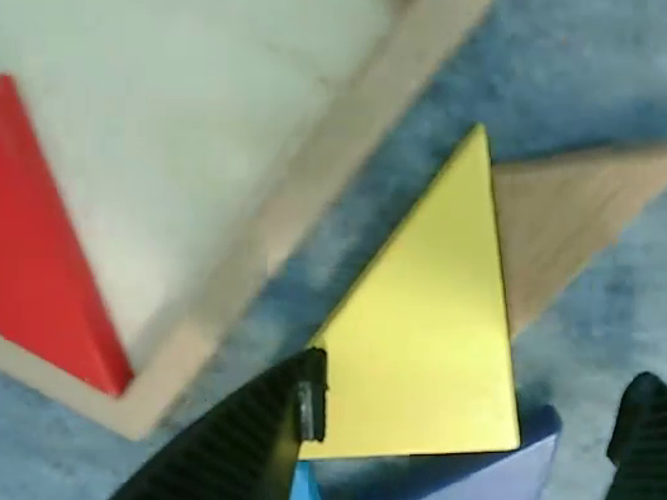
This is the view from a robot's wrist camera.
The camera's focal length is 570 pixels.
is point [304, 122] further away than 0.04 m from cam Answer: Yes.
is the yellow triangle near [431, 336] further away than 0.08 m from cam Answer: Yes.
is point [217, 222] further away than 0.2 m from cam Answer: No.
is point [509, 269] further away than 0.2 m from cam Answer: No.
